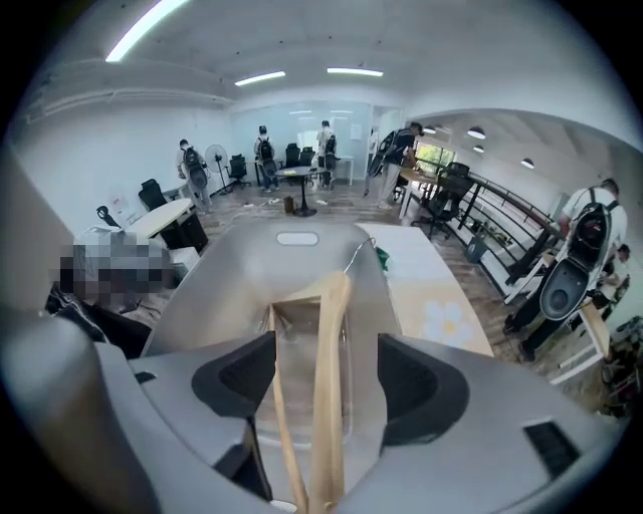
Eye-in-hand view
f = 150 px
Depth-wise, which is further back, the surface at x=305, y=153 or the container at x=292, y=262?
surface at x=305, y=153

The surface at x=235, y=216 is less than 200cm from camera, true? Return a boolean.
False

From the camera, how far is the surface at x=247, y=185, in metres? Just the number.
4.779

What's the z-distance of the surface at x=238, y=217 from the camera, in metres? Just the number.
2.807

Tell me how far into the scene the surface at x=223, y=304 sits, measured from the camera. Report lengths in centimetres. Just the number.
23.0

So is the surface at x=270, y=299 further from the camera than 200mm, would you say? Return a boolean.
True

